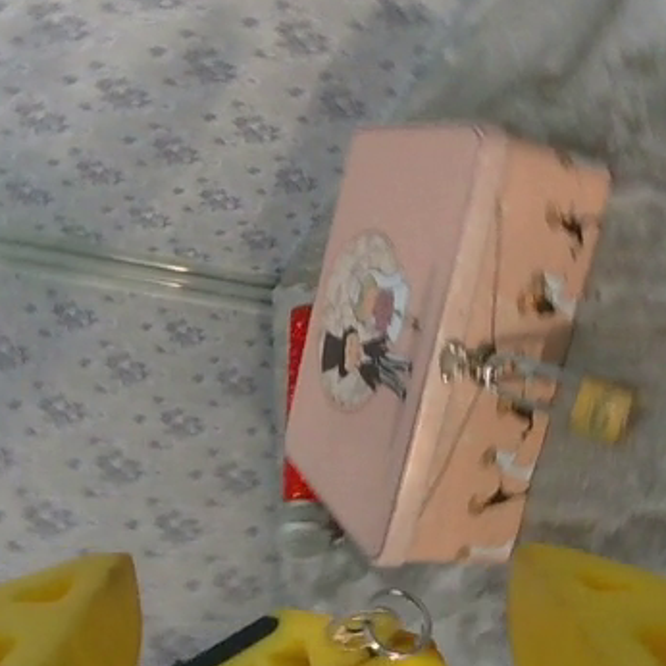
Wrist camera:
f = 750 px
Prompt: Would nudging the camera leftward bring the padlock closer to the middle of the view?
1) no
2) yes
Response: 1)

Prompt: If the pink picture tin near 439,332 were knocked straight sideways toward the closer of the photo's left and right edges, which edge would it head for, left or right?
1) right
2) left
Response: 1)

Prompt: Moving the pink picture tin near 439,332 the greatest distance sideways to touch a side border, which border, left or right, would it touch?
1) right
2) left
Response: 2)

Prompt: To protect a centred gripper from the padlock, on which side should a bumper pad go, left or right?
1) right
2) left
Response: 1)

